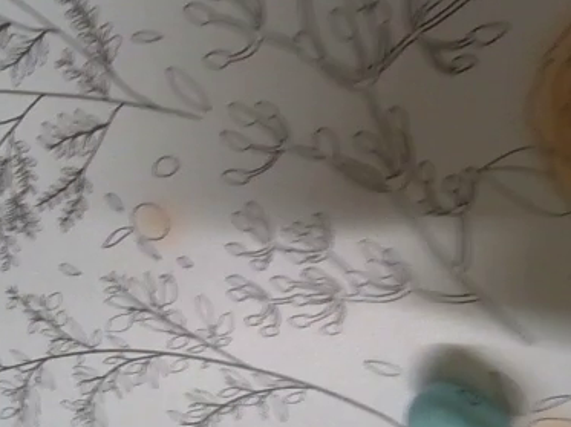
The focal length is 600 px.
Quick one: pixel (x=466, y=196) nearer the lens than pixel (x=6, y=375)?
Yep
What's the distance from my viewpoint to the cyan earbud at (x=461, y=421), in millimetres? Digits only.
118
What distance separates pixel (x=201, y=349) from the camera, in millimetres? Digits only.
138
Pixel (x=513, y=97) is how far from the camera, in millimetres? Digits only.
103
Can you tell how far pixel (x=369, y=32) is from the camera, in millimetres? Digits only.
106
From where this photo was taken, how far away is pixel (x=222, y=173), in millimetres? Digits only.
123
